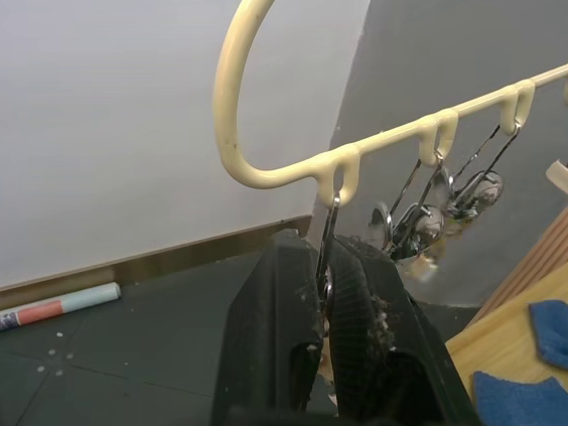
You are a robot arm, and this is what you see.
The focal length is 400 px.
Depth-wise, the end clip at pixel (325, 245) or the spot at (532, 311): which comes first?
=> The end clip at pixel (325, 245) is closer.
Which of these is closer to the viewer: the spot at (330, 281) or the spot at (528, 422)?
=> The spot at (330, 281) is in front.
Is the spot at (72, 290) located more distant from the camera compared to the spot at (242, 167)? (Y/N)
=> Y.
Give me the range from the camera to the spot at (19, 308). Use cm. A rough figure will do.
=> Looks like 94 cm.
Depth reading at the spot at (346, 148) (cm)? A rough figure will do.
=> Around 10 cm.
